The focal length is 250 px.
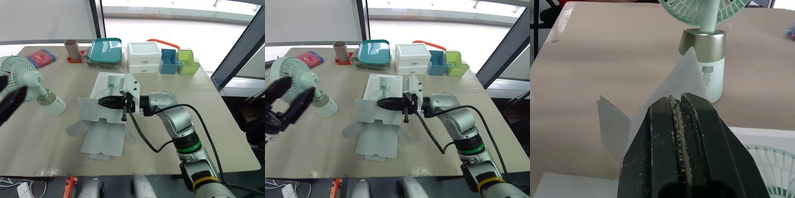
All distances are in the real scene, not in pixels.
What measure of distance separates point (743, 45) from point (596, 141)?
36.0cm

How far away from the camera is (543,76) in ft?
1.246

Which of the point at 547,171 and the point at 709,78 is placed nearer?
the point at 547,171

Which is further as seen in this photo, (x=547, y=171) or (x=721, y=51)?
(x=721, y=51)

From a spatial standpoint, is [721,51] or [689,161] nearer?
[689,161]

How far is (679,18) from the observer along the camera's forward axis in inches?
12.55

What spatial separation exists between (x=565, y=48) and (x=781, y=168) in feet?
1.324

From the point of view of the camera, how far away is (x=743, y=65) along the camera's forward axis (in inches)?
17.80

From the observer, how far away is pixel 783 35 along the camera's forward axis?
56.8 centimetres

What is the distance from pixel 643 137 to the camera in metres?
0.072

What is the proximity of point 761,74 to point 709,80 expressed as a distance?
0.146 meters

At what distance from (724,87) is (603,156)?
216 millimetres

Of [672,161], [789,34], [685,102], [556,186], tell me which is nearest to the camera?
[672,161]

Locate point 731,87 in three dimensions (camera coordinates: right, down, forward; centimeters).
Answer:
(10.5, -1.8, 39.5)

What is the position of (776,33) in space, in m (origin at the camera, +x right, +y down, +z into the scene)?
(0.260, -0.150, 0.575)

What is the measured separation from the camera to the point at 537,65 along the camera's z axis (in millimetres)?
401

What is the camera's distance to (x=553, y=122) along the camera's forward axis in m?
0.308

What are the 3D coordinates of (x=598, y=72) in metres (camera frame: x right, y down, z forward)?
(-0.101, -0.043, 0.398)

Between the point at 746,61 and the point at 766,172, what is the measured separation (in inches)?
12.66

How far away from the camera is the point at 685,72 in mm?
146

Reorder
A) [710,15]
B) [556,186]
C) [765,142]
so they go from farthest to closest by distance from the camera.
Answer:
[710,15] > [556,186] > [765,142]

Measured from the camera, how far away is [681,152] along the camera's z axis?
0.214 feet

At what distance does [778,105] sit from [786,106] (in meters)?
0.012
